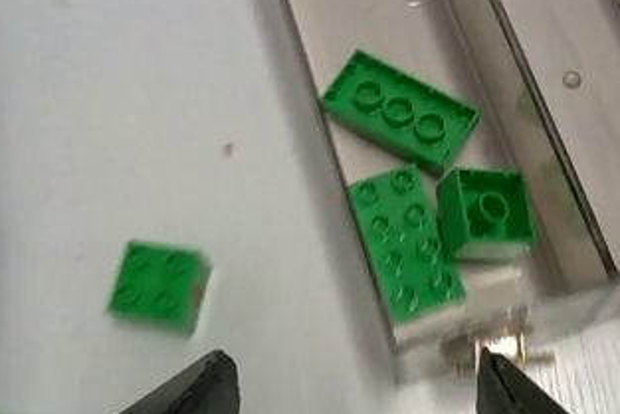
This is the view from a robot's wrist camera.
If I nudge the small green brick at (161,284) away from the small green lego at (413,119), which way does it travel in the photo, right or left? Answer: left
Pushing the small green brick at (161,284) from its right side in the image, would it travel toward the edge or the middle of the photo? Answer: the edge
